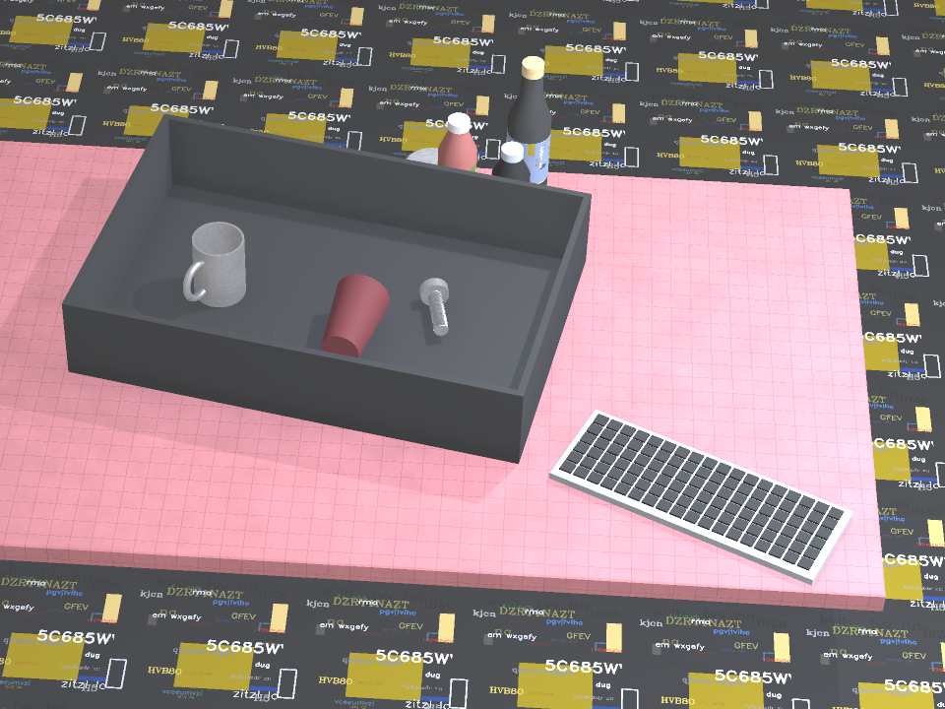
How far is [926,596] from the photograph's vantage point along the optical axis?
4.224m

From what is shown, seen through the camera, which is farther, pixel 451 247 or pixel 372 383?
pixel 451 247

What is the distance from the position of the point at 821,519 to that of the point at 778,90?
6.694 ft

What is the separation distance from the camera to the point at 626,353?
3483 mm

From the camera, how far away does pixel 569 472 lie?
3.299 metres

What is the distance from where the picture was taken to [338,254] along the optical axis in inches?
141.67

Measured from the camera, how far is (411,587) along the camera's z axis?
4.198 m

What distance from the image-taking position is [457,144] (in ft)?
11.680

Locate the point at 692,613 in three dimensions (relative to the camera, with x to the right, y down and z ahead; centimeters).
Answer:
(34.8, 41.1, 417.9)

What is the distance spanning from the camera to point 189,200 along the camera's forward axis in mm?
3669

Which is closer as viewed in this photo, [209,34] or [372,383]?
[372,383]

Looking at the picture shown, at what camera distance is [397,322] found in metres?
3.505

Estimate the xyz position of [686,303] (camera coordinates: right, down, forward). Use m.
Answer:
(0.288, -0.068, 3.556)

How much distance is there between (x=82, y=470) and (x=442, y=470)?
45.0cm

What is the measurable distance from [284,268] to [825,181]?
1676 millimetres

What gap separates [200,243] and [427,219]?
323 mm

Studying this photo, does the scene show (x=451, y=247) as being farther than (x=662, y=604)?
No
